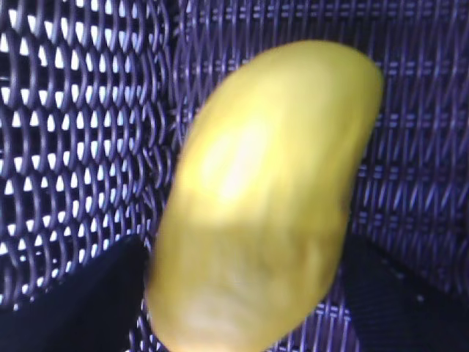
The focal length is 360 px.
Prompt: How far do the fingertips need to slide left or right to match up with the mango at (264, 198)? (Unit: cm)
Response: Right: 0.6 cm

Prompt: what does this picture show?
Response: a close-up of a smooth, yellow, mango-shaped object in front of a dark woven surface.

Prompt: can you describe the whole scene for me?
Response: a shiny yellow object with a rounded, slightly curved shape fills the middle of the view. behind it is a dark, purplish woven surface that looks like wicker, with bright light coming through the gaps on the left. blurry dark shapes sit at the lower left and lower right, probably the gripper's fingers.

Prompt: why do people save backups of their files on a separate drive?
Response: so they still have a copy if the original drive fails or gets lost.

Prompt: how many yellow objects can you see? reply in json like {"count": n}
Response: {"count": 1}

Prompt: As the gripper's camera sees it, which way, up or down, to aim at the mango at (264, 198)?
Response: Up

